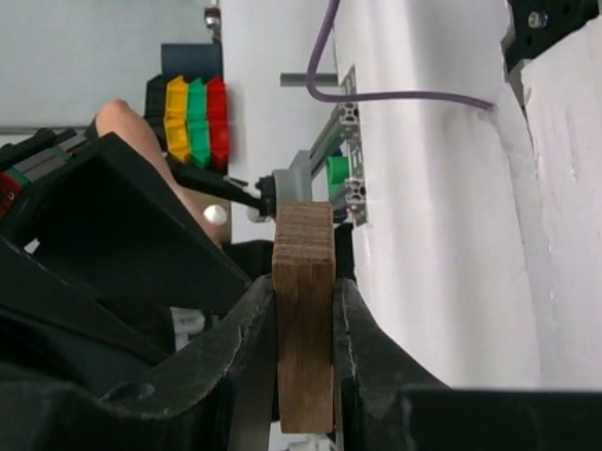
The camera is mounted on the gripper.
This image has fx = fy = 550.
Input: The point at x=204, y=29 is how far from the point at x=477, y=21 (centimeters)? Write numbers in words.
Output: Two hundred thirty-two centimetres
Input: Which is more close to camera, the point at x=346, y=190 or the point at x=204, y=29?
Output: The point at x=346, y=190
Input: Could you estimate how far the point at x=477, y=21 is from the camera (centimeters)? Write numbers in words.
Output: Forty-seven centimetres
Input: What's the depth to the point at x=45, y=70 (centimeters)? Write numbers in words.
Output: Two hundred forty-nine centimetres
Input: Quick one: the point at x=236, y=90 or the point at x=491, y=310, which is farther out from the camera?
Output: The point at x=236, y=90
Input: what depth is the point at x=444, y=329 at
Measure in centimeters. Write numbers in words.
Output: Fifty-five centimetres
